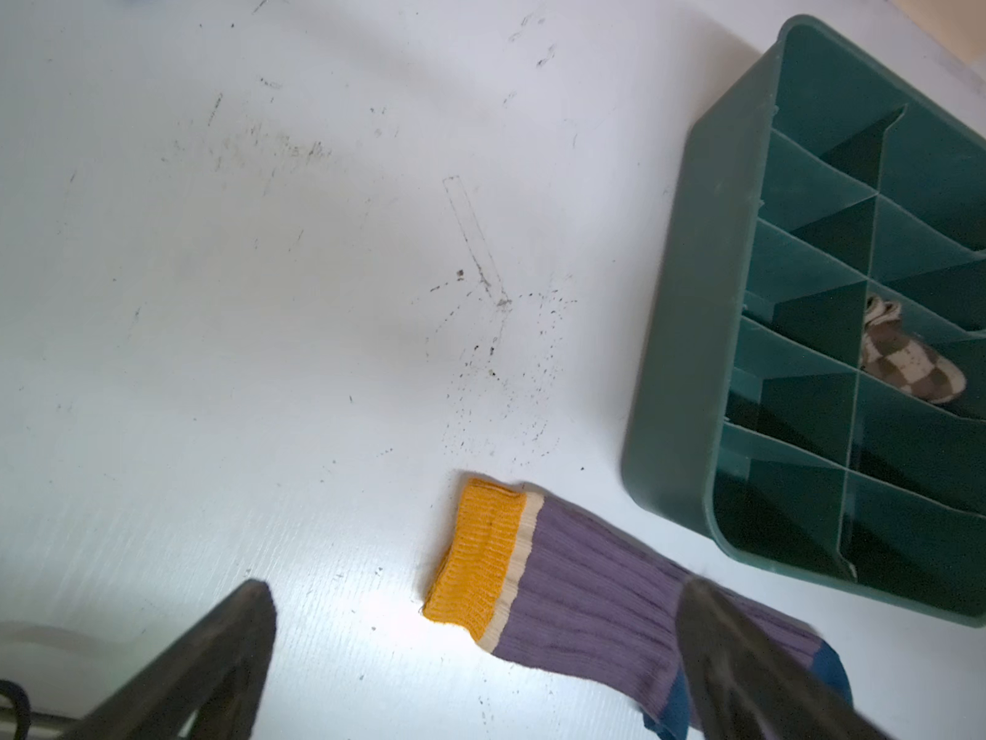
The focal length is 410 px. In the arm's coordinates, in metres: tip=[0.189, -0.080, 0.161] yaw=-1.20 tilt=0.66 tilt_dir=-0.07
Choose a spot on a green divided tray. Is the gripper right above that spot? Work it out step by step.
Green divided tray: pixel (841, 196)
Spot straight below the gripper: (389, 495)
Error right in the image ≈ 0.305 m
Error up in the image ≈ 0.186 m
Image right, in the arm's axes = (cos(yaw), sin(yaw)) = (cos(-1.20), sin(-1.20)) = (0.362, -0.932)
Image up, in the arm's axes = (-sin(yaw), cos(yaw)) = (0.932, 0.362)
Move = error right * image right + error up * image up = 0.305 * (0.362, -0.932) + 0.186 * (0.932, 0.362) = (0.284, -0.217) m
Goal = tip + move = (0.189, -0.080) + (0.284, -0.217) = (0.473, -0.297) m
Length of the move = sqrt(0.284^2 + (-0.217)^2) = 0.357 m
Lined up (within 0.02 m)? 0.357 >= 0.02, so no
